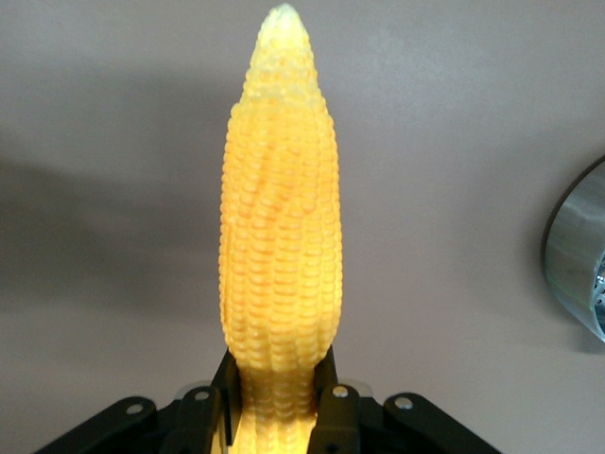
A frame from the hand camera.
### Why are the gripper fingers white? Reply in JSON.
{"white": false, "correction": "The gripper fingers are black."}

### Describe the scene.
A yellow ear of corn stands out against a plain grey surface, with its lower part between two black gripper fingers. A round, silvery metal object is partly visible at the right edge. Soft shadows fall across the surface.

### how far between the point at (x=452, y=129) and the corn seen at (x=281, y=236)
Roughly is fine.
308 millimetres.

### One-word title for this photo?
Corn

